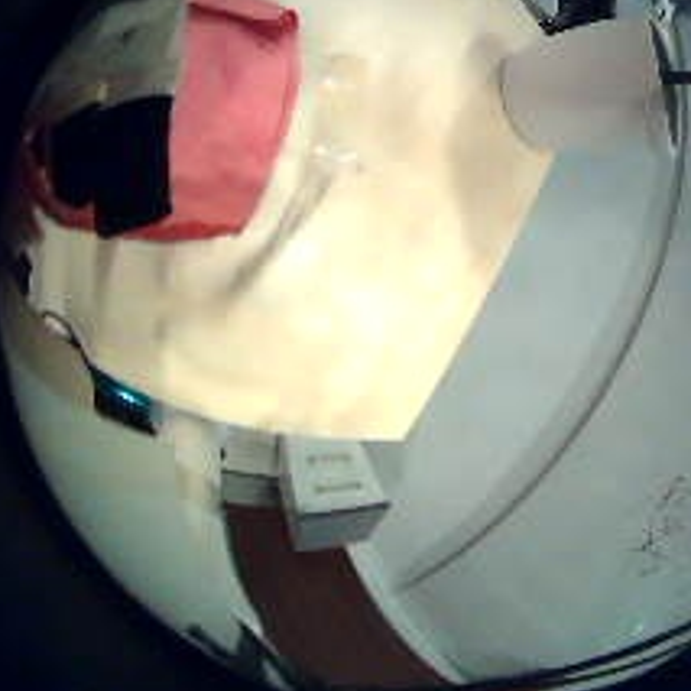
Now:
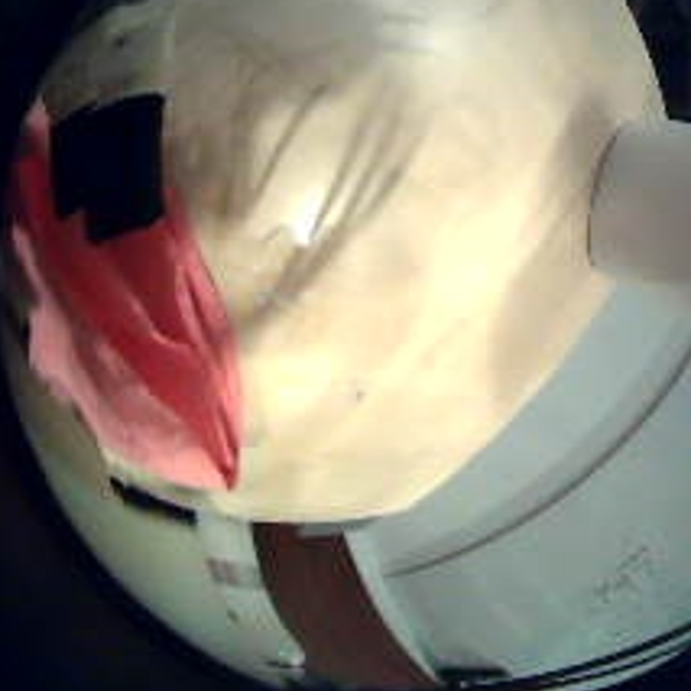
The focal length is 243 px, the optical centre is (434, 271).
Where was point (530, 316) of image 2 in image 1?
[474, 149]
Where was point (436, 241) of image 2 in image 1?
[406, 75]
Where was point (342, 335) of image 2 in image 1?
[356, 111]
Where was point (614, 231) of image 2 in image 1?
[514, 92]
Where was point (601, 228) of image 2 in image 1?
[508, 96]
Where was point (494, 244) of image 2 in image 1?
[438, 87]
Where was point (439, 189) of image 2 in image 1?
[407, 54]
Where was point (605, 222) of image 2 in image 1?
[508, 91]
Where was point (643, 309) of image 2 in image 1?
[603, 243]
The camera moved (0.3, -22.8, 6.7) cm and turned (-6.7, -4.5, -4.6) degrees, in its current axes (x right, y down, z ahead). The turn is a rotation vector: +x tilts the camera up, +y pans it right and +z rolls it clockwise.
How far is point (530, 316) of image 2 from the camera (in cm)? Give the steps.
Same point in image 1: (474, 149)
Lens distortion: too large to triangulate
Depth ≈ 20.6 cm
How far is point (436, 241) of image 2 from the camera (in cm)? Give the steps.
Same point in image 1: (406, 75)
Lens distortion: too large to triangulate
Depth ≈ 13.1 cm
